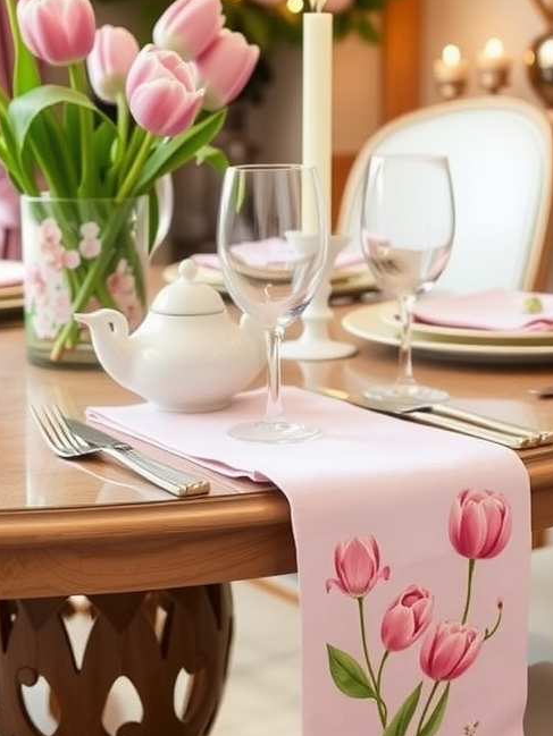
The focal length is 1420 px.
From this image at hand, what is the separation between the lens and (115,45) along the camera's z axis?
1.43 m

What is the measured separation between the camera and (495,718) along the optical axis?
1080 millimetres

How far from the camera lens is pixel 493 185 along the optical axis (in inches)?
90.7

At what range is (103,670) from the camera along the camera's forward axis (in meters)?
1.57

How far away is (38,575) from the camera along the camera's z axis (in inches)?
37.6

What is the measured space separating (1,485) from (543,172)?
1.42 meters

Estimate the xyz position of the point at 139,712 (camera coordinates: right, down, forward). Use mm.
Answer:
(-231, 580, 2404)

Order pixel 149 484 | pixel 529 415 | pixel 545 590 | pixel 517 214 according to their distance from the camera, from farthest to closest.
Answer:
1. pixel 517 214
2. pixel 545 590
3. pixel 529 415
4. pixel 149 484

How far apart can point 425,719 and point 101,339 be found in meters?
0.40

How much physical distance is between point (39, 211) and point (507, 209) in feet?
3.55

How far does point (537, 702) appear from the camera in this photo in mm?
1306

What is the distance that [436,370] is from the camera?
4.68 feet

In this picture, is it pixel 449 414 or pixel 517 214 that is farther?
pixel 517 214

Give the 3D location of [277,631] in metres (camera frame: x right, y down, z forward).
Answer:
(0.00, 0.53, 2.91)

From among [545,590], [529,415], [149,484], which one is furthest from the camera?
[545,590]

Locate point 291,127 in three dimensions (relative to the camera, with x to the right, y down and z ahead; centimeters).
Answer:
(4, -69, 410)

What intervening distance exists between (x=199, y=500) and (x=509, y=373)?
0.52 meters

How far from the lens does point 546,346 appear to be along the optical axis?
1.42 m

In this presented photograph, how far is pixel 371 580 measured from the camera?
100 centimetres

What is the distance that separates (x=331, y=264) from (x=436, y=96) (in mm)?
2593

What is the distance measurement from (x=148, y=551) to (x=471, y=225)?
1.45 m

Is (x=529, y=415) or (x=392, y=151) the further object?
(x=392, y=151)

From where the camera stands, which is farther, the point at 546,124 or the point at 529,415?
the point at 546,124
